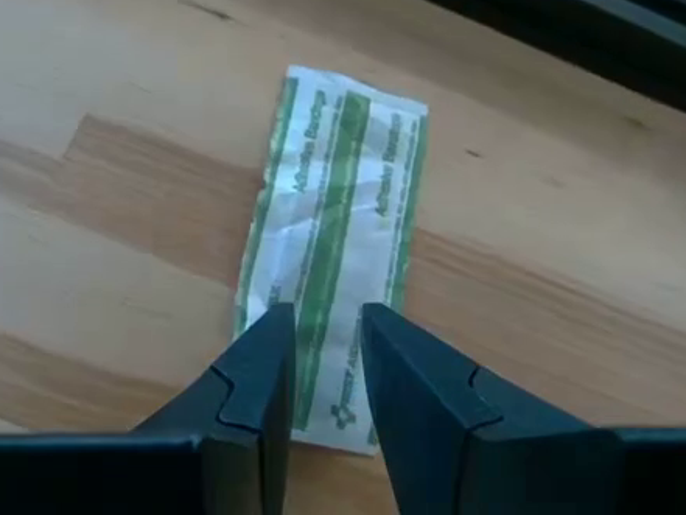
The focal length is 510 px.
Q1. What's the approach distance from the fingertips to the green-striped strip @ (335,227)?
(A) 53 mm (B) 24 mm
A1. (B) 24 mm

